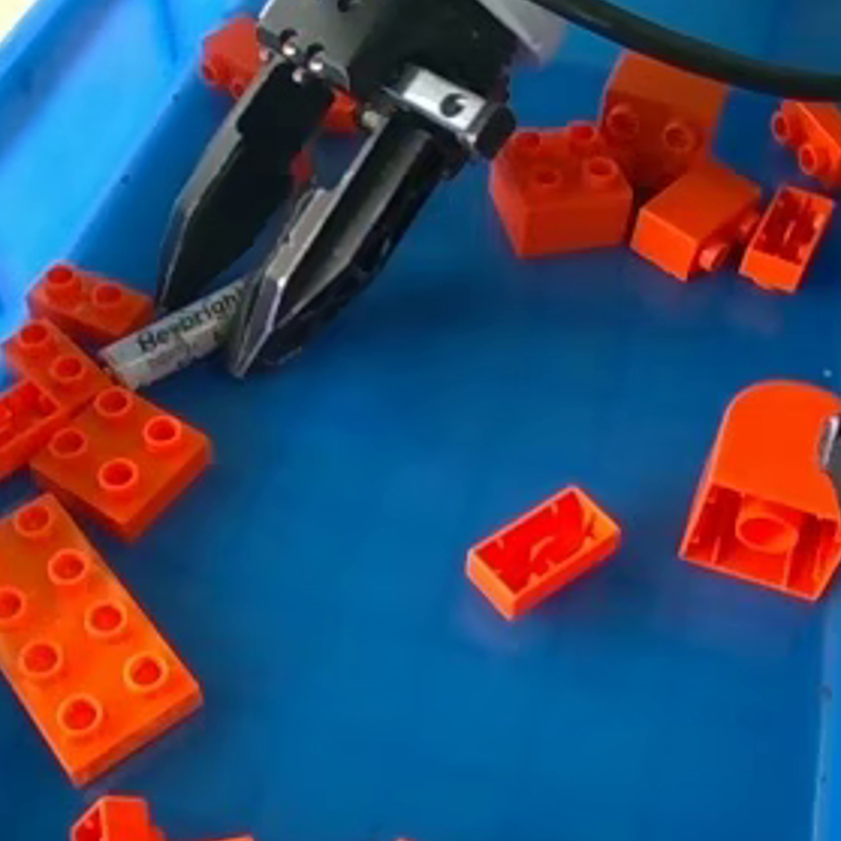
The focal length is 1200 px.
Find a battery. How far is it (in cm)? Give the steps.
Location: (167, 336)
Edges: (112, 373), (239, 309)
Size in the image = sqrt((239 - 112)**2 + (373 - 309)**2) = 142 px
Physical size ~ 3.5 cm
Distance from the camera = focal length * physical size / size in the image = 1200 * 3.5 / 142 = 29.6 cm
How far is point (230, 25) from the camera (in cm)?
36.4
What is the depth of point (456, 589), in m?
0.252
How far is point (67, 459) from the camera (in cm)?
26.7
